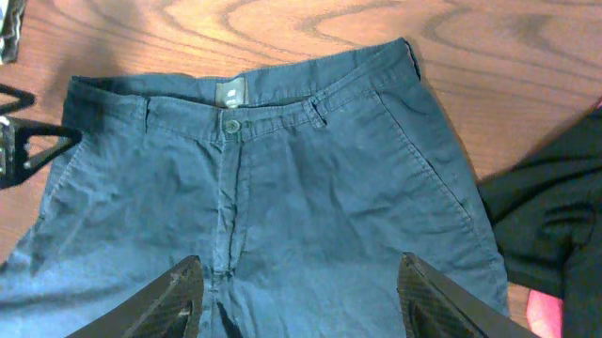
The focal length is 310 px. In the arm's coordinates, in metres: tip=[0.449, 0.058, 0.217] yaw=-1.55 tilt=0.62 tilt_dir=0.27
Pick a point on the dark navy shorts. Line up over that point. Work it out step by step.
Dark navy shorts: at (285, 172)
Where the gripper would land: (336, 238)
Offset right in the picture ~ -0.055 m
Offset up in the picture ~ 0.070 m
Picture right, in the arm's axes = (cos(yaw), sin(yaw)) = (cos(-1.55), sin(-1.55)) = (0.021, -1.000)
Picture up, in the arm's axes = (-sin(yaw), cos(yaw)) = (1.000, 0.021)
Move = offset right * picture right + offset up * picture up = -0.055 * (0.021, -1.000) + 0.070 * (1.000, 0.021) = (0.069, 0.056) m
New position = tip + move = (0.449, 0.058) + (0.069, 0.056) = (0.518, 0.114) m
Distance to move = sqrt(0.069**2 + 0.056**2) = 0.089 m
Lined up before moving (within 0.02 m)? 0.089 >= 0.02, so no
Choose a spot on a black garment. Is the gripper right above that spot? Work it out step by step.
Black garment: at (542, 198)
Where the gripper would land: (336, 238)
Offset right in the picture ~ 0.183 m
Offset up in the picture ~ 0.038 m
Picture right, in the arm's axes = (cos(yaw), sin(yaw)) = (cos(-1.55), sin(-1.55)) = (0.021, -1.000)
Picture up, in the arm's axes = (-sin(yaw), cos(yaw)) = (1.000, 0.021)
Move = offset right * picture right + offset up * picture up = 0.183 * (0.021, -1.000) + 0.038 * (1.000, 0.021) = (0.042, -0.182) m
New position = tip + move = (0.449, 0.058) + (0.042, -0.182) = (0.491, -0.124) m
Distance to move = sqrt(0.042**2 + (-0.182)**2) = 0.187 m
Lined up (within 0.02 m)? 0.187 >= 0.02, so no
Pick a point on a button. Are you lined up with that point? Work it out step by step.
Button: at (230, 125)
Where the gripper would land: (336, 238)
Offset right in the picture ~ -0.119 m
Offset up in the picture ~ 0.126 m
Picture right, in the arm's axes = (cos(yaw), sin(yaw)) = (cos(-1.55), sin(-1.55)) = (0.021, -1.000)
Picture up, in the arm's axes = (-sin(yaw), cos(yaw)) = (1.000, 0.021)
Move = offset right * picture right + offset up * picture up = -0.119 * (0.021, -1.000) + 0.126 * (1.000, 0.021) = (0.124, 0.122) m
New position = tip + move = (0.449, 0.058) + (0.124, 0.122) = (0.573, 0.180) m
Distance to move = sqrt(0.124**2 + 0.122**2) = 0.174 m
Lined up (within 0.02 m)? 0.174 >= 0.02, so no
